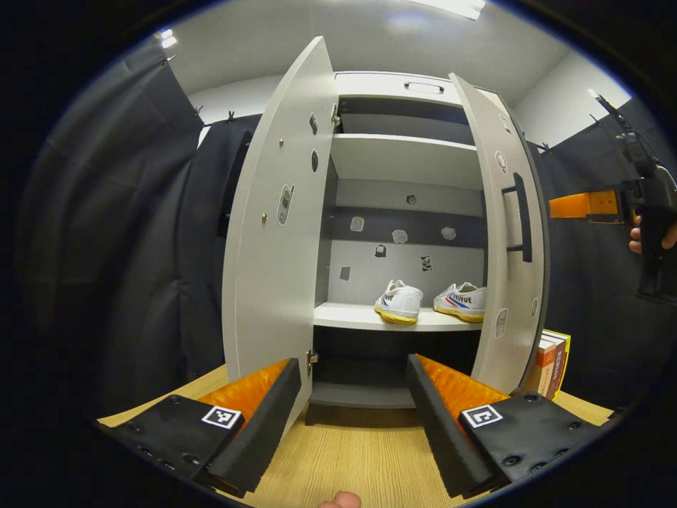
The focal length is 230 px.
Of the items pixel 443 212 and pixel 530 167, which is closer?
pixel 530 167

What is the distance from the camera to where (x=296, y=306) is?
0.320 metres

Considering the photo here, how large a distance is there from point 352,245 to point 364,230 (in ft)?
0.194

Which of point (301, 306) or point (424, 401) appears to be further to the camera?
point (301, 306)

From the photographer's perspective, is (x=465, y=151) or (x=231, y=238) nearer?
(x=231, y=238)

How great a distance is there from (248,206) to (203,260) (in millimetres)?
906

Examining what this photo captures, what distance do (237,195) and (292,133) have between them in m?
0.136

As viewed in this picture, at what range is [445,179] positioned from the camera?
0.582 m

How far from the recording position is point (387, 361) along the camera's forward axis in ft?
1.930

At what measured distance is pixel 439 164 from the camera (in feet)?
1.657

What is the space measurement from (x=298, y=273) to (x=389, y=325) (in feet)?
0.674

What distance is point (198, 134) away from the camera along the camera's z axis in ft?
2.914

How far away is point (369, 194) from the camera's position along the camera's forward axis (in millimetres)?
642

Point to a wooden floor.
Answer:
[354, 459]

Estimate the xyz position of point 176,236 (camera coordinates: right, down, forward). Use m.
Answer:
(-0.698, -0.089, 0.800)

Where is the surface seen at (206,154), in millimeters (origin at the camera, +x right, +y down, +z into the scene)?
(-667, -560, 894)

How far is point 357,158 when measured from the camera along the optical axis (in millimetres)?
533

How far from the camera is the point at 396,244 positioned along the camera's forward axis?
62.4cm
